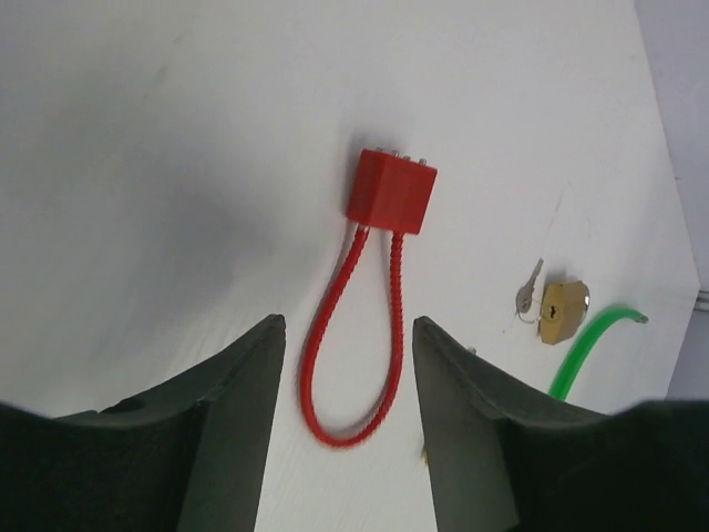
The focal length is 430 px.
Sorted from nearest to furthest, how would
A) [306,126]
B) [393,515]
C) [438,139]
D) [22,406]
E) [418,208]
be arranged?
[22,406], [306,126], [418,208], [438,139], [393,515]

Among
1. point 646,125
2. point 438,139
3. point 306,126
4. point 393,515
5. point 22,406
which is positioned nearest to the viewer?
point 22,406

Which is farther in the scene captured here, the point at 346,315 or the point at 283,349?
the point at 346,315

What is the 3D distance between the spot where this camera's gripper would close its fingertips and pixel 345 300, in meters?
0.046

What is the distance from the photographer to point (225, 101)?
0.145 metres

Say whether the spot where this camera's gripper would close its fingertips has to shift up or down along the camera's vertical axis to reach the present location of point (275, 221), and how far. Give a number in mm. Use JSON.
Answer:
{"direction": "up", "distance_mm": 38}

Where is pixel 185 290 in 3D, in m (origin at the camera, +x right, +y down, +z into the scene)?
(-0.059, 0.006, 0.147)

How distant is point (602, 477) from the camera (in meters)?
0.042

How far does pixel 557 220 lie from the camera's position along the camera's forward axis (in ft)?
1.062

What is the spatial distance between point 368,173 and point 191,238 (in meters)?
0.072

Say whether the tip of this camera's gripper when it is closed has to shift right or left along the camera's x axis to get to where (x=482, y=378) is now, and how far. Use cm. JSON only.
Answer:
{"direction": "right", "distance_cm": 3.0}

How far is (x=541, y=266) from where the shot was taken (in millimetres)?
318

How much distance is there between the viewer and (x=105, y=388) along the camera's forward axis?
5.31 inches

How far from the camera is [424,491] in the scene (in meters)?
0.266

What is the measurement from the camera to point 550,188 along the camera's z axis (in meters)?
0.307

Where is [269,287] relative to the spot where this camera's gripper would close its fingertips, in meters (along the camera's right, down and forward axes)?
(-0.030, -0.013, 0.019)

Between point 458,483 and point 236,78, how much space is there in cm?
13.9

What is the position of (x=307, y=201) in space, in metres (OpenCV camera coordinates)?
(-0.020, -0.029, 0.173)

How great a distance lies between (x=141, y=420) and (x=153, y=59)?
11.3cm

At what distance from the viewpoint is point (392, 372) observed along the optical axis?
222 millimetres

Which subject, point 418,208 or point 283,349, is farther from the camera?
point 418,208

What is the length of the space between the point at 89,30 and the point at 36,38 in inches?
0.51

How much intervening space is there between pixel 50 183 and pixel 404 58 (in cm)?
15.0

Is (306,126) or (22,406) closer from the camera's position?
(22,406)

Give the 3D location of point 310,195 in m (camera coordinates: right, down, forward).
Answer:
(-0.019, -0.031, 0.174)

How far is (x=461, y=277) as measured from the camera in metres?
0.253

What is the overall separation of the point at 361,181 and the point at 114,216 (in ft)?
0.298
